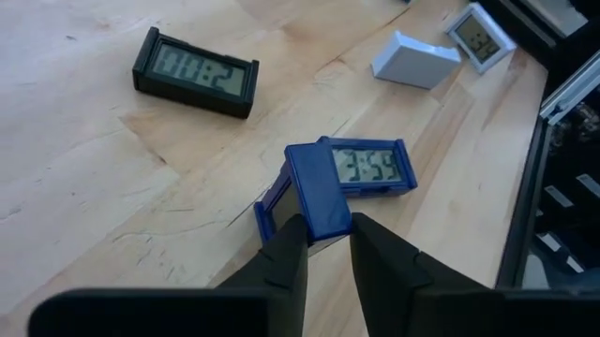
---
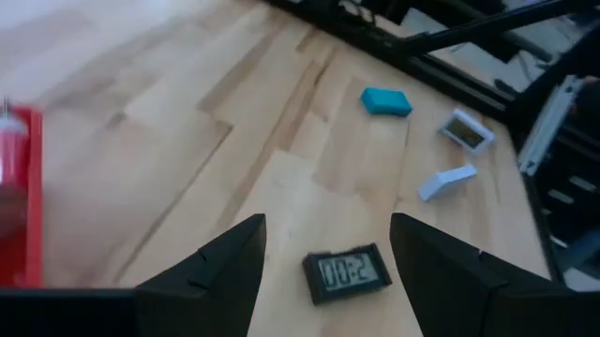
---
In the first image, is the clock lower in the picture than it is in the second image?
no
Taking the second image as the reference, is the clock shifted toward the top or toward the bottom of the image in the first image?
toward the top
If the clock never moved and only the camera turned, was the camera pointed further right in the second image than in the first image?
no
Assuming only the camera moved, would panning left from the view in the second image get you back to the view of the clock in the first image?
no
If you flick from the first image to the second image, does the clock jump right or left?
right
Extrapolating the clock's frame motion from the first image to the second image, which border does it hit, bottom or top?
bottom
